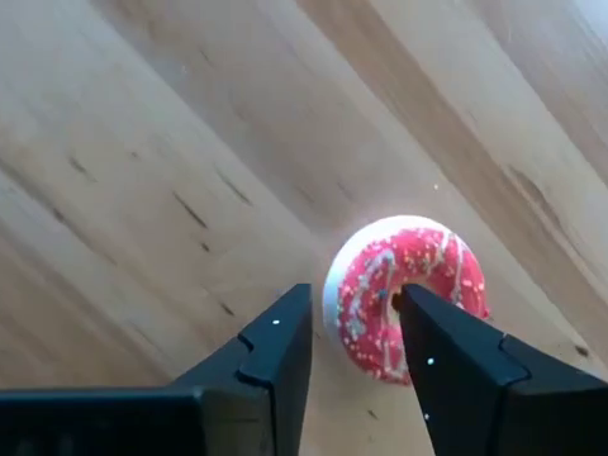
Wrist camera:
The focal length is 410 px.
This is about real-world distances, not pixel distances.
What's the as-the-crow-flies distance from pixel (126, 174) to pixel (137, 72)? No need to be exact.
In the real scene, pixel (126, 174) and pixel (137, 72) are separated by 3 centimeters, point to point.
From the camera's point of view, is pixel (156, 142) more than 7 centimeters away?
yep
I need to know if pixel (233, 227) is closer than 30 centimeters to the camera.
yep
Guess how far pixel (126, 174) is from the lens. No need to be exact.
The z-distance from the camera to pixel (126, 174) is 11 centimeters.
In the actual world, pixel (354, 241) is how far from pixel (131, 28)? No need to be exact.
The distance from pixel (354, 241) to pixel (131, 28) is 8 centimeters.
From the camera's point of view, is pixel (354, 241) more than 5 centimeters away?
yep
